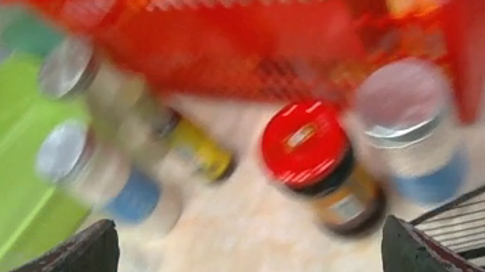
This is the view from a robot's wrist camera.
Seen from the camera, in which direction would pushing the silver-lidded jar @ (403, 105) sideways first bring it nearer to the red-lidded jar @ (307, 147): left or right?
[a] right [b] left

[b]

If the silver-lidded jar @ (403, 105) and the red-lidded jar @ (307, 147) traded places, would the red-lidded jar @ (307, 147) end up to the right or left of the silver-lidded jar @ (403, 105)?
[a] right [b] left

[a]

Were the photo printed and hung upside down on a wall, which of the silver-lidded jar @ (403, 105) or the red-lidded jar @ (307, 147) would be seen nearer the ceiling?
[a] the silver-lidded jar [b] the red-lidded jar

[b]

